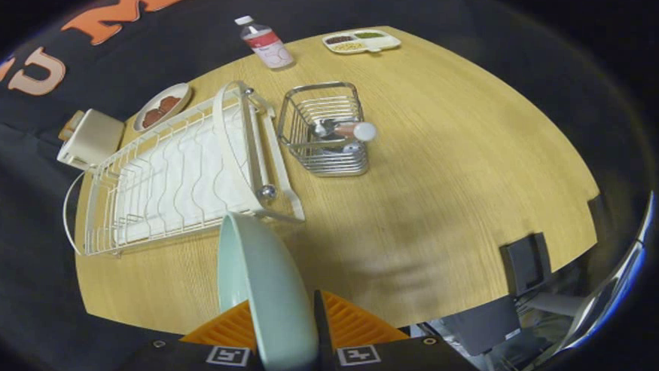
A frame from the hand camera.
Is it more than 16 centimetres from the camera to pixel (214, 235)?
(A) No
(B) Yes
(B)
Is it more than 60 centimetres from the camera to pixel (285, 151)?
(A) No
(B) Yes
(A)
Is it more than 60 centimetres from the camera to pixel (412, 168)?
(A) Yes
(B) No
(B)
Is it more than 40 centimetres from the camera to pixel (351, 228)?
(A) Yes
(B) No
(B)
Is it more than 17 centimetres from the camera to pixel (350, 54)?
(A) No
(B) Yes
(B)
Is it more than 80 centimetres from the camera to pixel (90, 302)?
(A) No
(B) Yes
(A)
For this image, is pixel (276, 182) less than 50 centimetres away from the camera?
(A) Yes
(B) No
(A)
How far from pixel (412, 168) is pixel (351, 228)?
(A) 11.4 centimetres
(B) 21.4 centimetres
(A)
